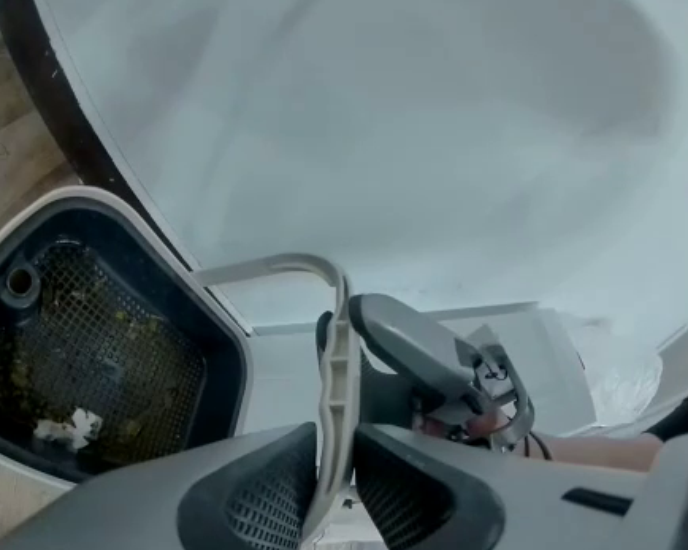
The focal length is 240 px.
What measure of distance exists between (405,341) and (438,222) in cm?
27.5

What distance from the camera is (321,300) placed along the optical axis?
46.8 cm

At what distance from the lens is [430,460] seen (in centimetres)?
6.3

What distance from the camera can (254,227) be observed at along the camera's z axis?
340mm

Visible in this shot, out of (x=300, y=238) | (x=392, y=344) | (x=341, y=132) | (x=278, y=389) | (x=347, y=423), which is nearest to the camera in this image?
(x=347, y=423)

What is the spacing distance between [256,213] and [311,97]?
16.5cm

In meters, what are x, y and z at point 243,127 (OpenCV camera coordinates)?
(-0.110, -0.170, 0.243)

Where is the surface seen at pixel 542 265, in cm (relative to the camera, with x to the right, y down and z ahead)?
(38.8, -3.1, 40.0)

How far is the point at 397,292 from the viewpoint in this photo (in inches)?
18.06

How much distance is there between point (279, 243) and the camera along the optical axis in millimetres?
363

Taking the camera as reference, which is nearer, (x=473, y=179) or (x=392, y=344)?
(x=392, y=344)

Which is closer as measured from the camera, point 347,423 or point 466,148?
point 347,423

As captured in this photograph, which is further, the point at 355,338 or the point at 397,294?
the point at 397,294

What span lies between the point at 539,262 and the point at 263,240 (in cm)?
49.6

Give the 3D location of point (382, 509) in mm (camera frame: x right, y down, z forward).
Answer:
(18, 96, 70)

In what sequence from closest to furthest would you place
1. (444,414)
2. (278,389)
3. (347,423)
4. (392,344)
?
(347,423), (392,344), (444,414), (278,389)

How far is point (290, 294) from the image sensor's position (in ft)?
1.48

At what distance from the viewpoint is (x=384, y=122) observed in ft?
0.81

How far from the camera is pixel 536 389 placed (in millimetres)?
371

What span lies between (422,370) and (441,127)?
0.864 feet

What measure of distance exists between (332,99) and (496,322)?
1.709 ft

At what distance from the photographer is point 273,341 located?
51.2 cm

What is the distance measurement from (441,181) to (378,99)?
128mm
